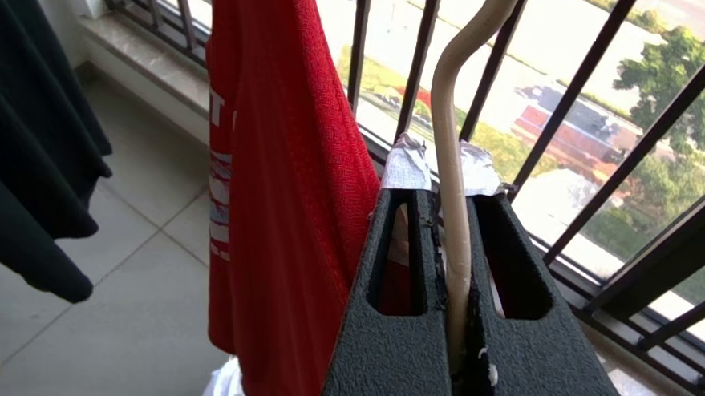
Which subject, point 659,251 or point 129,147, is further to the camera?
point 129,147

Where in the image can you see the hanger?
(451, 127)

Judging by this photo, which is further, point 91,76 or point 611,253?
point 91,76

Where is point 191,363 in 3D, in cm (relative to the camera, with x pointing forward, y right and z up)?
(113.7, -34.0, -34.8)

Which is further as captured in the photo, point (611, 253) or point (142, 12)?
point (142, 12)

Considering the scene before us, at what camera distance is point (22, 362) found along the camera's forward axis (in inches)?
44.87

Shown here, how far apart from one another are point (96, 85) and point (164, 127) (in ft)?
0.791

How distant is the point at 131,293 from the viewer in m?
1.203

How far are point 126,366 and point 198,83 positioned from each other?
0.643 m

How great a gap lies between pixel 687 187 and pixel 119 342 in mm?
1113

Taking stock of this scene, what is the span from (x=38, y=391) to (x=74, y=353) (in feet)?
0.301

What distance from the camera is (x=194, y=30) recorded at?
4.027 feet

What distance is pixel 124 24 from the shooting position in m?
1.330

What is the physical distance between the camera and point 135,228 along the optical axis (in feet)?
4.173

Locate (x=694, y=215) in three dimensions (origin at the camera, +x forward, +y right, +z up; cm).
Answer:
(66.8, 45.8, -2.4)

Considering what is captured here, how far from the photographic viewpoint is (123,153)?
4.463ft

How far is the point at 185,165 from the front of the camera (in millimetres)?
1343

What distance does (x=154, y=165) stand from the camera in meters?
1.344
